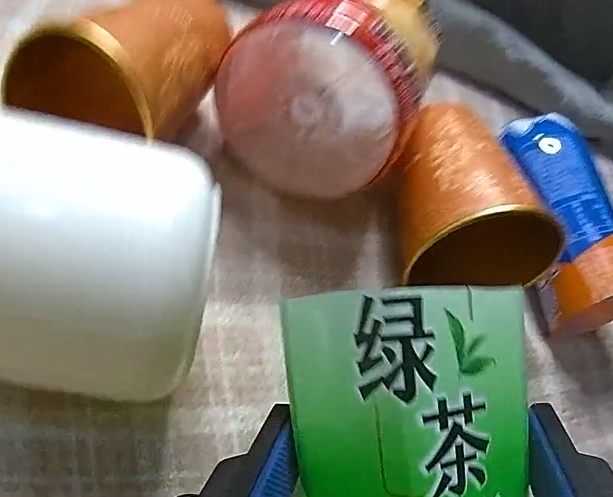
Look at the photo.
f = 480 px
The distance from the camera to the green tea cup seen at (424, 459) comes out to 85 mm.
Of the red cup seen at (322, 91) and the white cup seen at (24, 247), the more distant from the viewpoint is the red cup.
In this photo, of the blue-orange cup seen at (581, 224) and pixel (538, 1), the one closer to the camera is the blue-orange cup seen at (581, 224).
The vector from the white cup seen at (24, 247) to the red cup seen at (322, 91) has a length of 116 mm.
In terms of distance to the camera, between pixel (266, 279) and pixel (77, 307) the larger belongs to pixel (266, 279).
